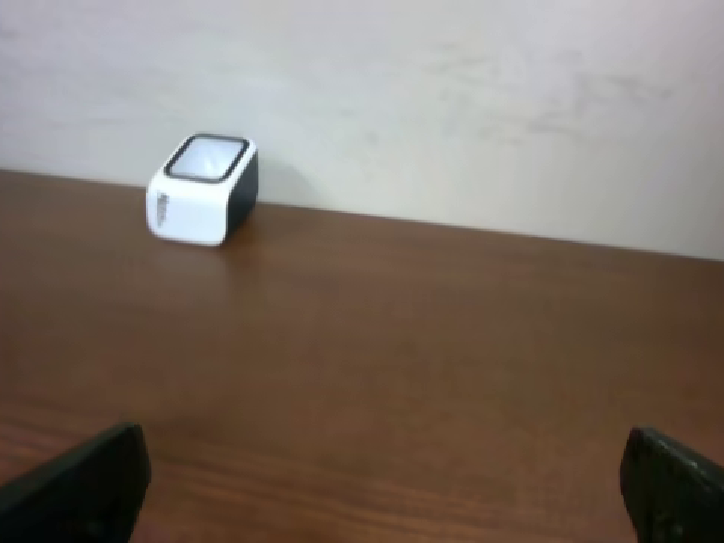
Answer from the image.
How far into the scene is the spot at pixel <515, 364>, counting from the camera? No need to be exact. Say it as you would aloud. Forty centimetres
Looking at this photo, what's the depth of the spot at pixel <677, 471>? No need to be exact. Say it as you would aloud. Eight centimetres
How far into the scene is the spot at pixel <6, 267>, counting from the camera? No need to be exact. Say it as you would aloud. Forty-eight centimetres
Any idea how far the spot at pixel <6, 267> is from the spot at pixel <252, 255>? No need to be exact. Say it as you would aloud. Twenty-three centimetres
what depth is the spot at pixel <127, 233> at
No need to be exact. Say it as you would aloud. Fifty-five centimetres
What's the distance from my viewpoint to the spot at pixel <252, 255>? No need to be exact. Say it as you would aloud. Fifty-three centimetres
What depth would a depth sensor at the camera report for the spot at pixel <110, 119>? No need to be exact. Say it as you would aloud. Sixty-four centimetres
